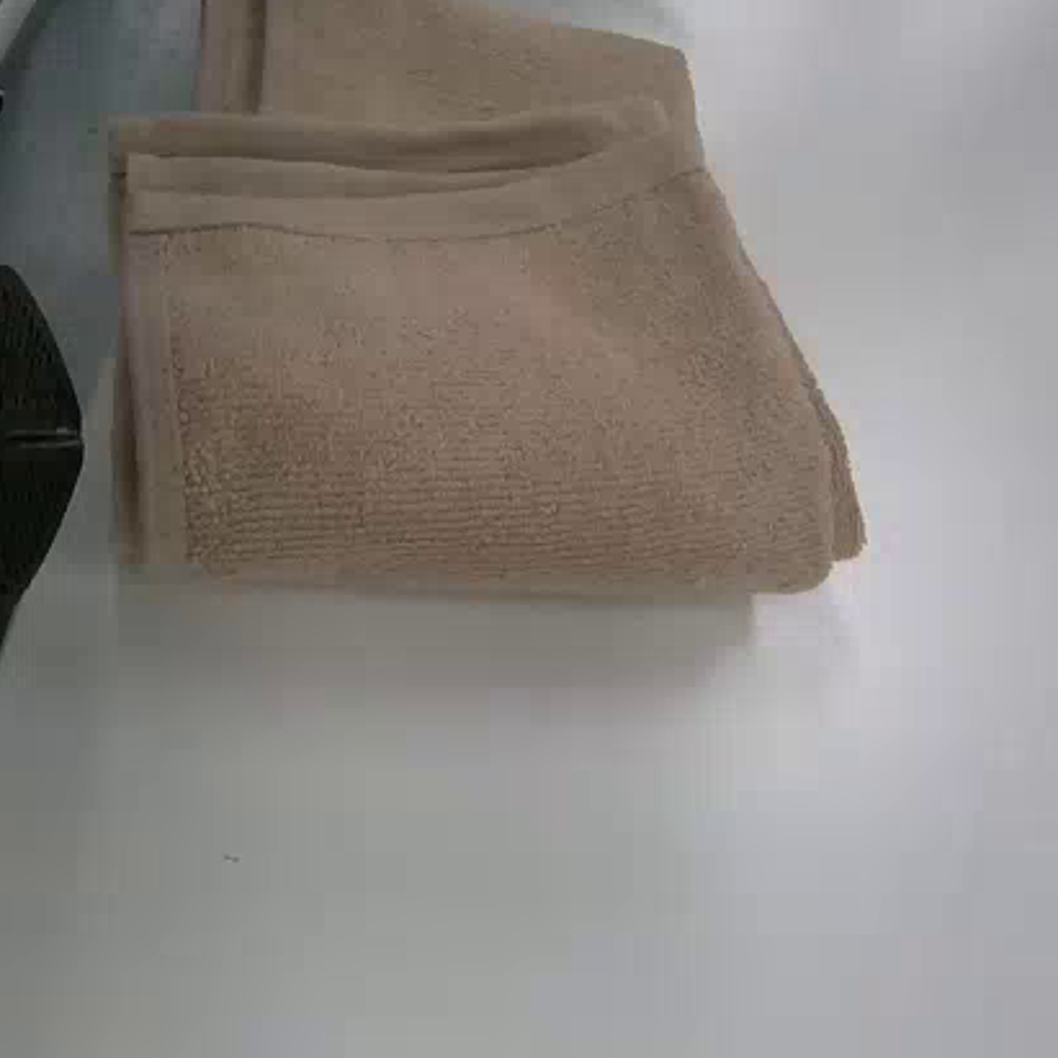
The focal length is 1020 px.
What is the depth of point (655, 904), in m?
0.219
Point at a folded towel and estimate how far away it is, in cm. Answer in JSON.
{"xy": [459, 392], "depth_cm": 24.0}
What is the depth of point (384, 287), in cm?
26.2
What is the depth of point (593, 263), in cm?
29.4
